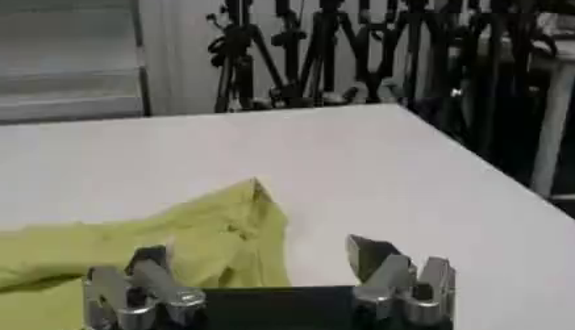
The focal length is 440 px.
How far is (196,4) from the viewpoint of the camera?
1.535 m

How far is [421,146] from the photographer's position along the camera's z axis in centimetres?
55.7

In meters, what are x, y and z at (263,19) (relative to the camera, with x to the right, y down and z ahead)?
(-0.088, -0.531, 1.576)

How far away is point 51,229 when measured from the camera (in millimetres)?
366

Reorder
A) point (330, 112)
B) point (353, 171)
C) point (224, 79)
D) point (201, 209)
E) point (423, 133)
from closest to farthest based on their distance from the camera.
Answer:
point (201, 209) < point (353, 171) < point (423, 133) < point (330, 112) < point (224, 79)

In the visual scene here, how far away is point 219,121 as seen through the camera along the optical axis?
666mm

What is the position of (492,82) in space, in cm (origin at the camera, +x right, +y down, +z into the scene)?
(59.7, -24.3, 131.2)

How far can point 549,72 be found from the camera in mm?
1302

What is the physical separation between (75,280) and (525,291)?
30.8 cm

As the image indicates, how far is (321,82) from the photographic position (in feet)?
4.331

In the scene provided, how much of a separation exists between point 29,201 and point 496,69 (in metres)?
1.286

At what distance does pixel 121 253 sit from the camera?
331 millimetres

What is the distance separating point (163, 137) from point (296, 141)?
0.187 meters

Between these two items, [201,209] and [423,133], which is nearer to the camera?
[201,209]

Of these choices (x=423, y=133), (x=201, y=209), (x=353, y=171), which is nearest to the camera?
(x=201, y=209)

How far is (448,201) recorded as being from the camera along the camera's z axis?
42.1 cm

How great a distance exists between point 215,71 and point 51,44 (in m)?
0.558

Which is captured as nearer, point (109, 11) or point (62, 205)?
point (62, 205)

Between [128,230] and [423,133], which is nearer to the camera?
[128,230]

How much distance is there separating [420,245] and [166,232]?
0.206 metres

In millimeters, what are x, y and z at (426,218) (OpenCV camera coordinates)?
(121, 47, 392)

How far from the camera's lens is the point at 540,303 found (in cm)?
29.2

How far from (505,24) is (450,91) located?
28.6 cm
